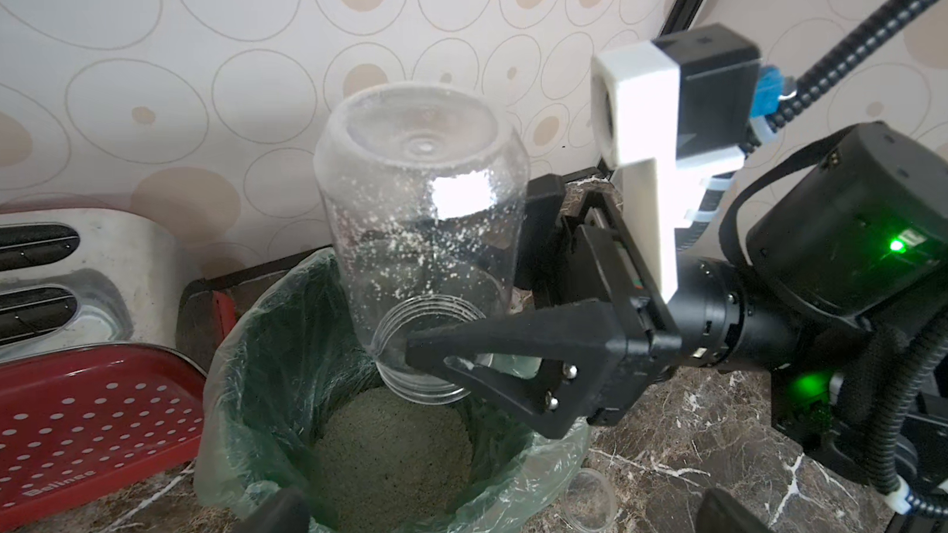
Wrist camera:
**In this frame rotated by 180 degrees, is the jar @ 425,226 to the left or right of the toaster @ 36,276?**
left

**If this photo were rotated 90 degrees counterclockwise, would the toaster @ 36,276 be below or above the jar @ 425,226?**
below

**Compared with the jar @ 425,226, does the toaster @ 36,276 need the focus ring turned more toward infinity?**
yes

